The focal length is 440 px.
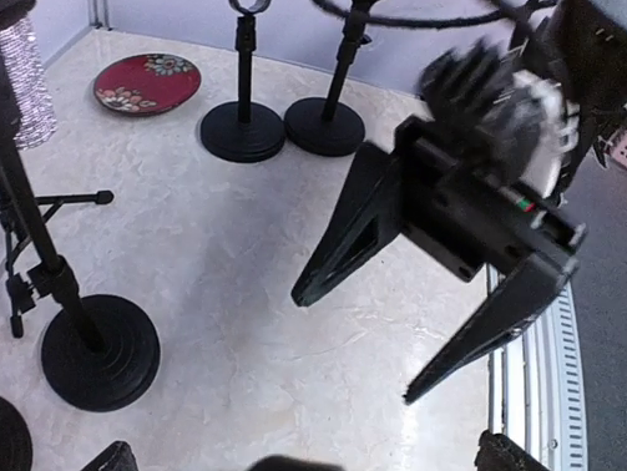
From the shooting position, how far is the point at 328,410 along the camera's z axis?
0.371 meters

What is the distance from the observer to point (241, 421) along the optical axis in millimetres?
351

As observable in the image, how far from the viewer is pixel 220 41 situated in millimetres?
777

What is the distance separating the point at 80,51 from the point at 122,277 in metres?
0.474

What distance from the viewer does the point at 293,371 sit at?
1.274 feet

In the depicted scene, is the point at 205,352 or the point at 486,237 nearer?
the point at 486,237

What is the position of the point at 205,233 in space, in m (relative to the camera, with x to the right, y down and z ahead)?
(-0.116, -0.002, 0.462)

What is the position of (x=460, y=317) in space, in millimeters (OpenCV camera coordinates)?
(161, 89, 460)

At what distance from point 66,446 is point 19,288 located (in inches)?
6.41

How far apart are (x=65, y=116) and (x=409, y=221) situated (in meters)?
0.534

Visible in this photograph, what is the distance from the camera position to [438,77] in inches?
5.54

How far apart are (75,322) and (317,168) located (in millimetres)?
352

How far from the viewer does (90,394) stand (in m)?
0.324

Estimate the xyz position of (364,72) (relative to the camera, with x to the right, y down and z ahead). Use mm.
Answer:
(95, -301, 775)

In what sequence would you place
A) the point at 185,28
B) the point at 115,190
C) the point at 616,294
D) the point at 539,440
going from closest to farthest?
1. the point at 539,440
2. the point at 115,190
3. the point at 616,294
4. the point at 185,28

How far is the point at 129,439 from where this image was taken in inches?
12.58

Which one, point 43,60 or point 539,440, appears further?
point 43,60

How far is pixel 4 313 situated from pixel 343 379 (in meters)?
0.340

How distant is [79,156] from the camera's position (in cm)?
49.7

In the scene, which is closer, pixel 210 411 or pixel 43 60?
pixel 210 411

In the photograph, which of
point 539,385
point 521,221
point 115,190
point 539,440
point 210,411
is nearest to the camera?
point 521,221

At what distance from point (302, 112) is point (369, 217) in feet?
1.428

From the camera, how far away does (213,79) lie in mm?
638
